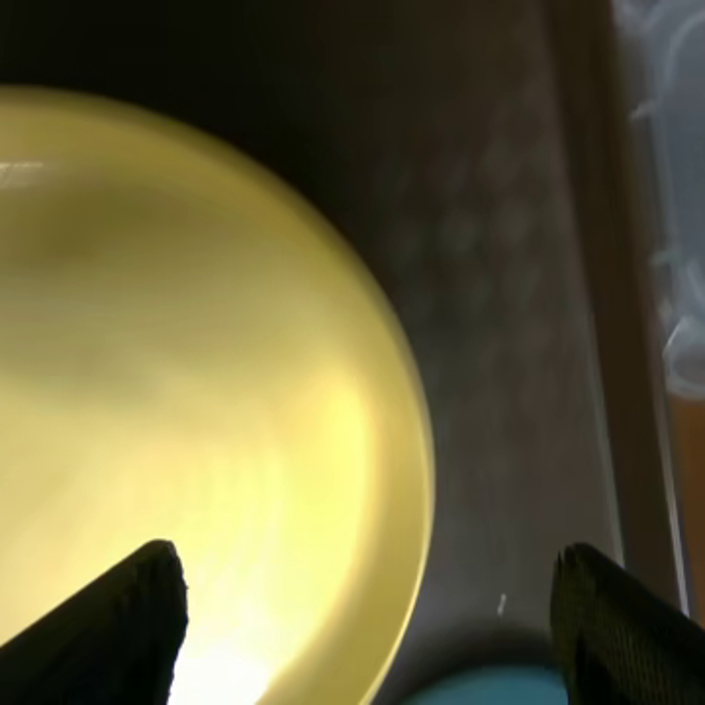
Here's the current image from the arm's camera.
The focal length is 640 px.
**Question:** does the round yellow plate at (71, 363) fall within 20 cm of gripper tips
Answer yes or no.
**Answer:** yes

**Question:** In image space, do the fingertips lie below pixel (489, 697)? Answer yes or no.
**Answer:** no

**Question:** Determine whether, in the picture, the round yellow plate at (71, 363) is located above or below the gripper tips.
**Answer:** above

